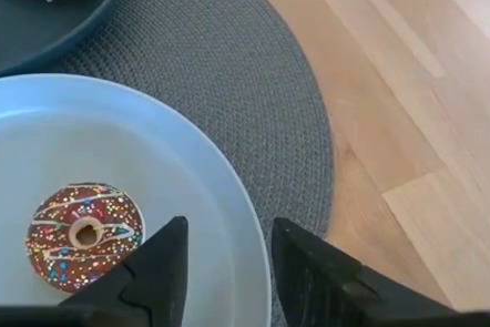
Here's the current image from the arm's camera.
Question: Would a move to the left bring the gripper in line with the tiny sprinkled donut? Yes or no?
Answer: Yes.

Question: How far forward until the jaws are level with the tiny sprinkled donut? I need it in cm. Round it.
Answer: 4

